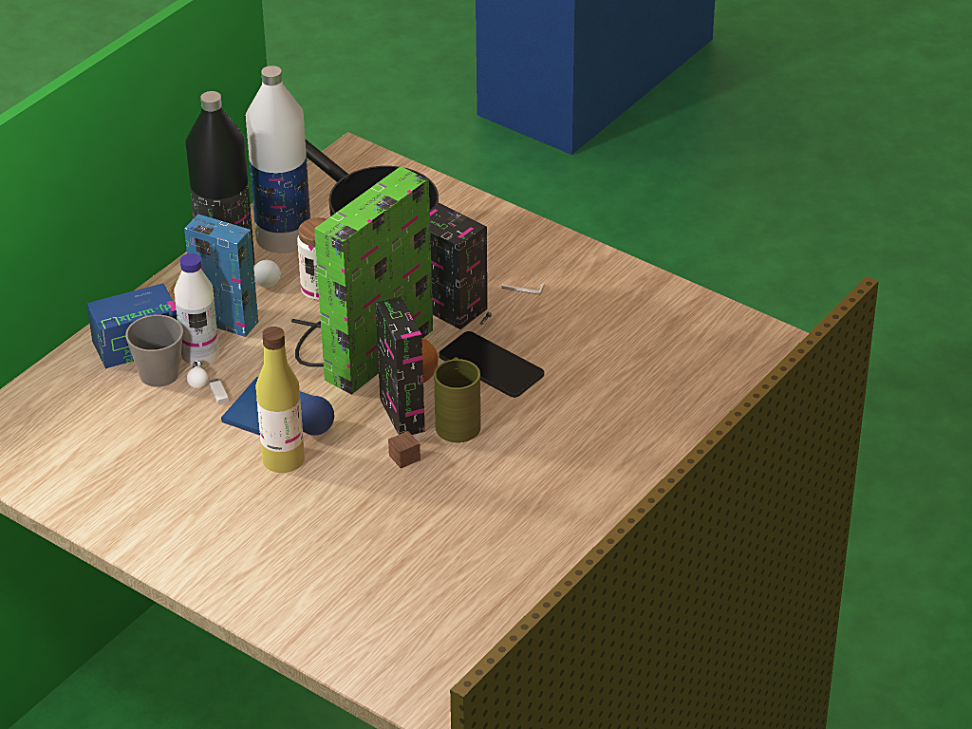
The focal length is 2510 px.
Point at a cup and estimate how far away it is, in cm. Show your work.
Location: (156, 348)
Endpoints: (154, 315), (154, 386)
Size in the image = 386 - 315 = 71 px
Real size ≈ 10.6 cm
Distance = focal length · real size / size in the image = 2510 · 10.6 / 71 = 374.7 cm
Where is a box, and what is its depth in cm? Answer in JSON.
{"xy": [226, 271], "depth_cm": 370.8}
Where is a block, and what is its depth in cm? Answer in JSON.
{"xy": [404, 449], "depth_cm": 353.6}
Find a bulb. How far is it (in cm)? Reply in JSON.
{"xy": [196, 375], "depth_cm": 366.9}
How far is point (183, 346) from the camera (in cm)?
371.7
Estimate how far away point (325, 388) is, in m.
3.687
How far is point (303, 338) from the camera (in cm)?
376.7
